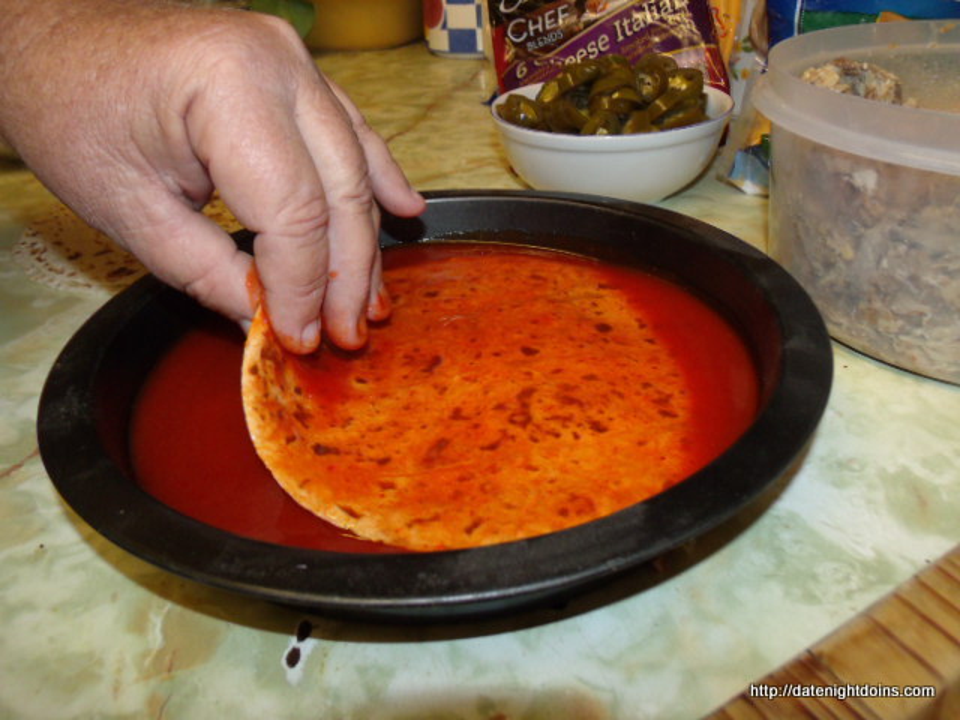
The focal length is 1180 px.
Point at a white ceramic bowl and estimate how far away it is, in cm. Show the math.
Pixel: (614, 153)
Endpoints: (509, 159), (716, 150)
Size in pixels = √((716 - 509)² + (159 - 150)²) = 207 px
Real size ≈ 11.0 cm
Depth = focal length × real size / size in pixels = 1180 × 11.0 / 207 = 62.7 cm
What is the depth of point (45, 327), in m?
0.572
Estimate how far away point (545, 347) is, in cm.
49.7
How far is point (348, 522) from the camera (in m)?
0.416
